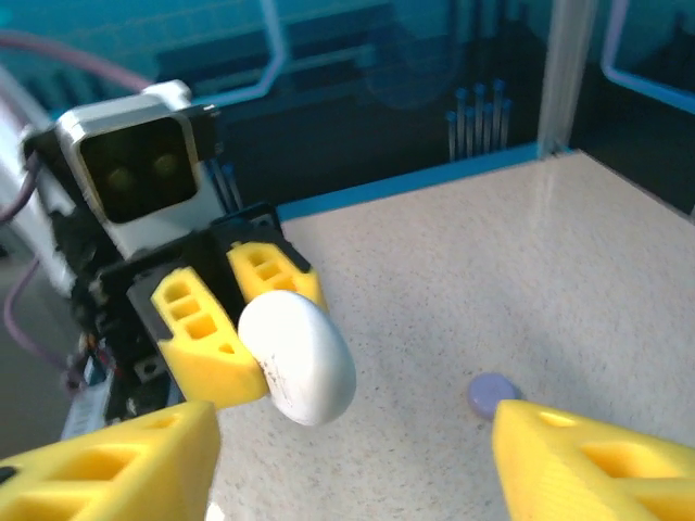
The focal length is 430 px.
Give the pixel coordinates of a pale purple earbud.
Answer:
[494, 393]

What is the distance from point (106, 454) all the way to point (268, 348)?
6.4cm

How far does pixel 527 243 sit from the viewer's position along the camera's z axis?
62.5cm

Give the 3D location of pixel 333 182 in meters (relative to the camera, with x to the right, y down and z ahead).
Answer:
(-0.030, -0.160, 0.830)

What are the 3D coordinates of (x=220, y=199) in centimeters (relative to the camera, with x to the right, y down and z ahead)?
(-24.1, -12.4, 79.8)

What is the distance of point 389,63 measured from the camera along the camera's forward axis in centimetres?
71.7

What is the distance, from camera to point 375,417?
0.449m

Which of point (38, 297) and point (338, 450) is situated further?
point (38, 297)

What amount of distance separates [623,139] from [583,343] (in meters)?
0.421

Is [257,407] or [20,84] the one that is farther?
[20,84]

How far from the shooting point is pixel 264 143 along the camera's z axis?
2.468 ft

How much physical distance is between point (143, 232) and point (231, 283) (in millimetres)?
48

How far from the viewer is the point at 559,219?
2.160ft

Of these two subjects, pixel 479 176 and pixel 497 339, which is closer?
pixel 497 339

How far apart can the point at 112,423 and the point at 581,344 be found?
543 mm

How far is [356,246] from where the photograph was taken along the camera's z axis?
67.8cm

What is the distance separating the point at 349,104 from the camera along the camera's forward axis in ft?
2.441

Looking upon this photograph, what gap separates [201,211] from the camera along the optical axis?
217mm
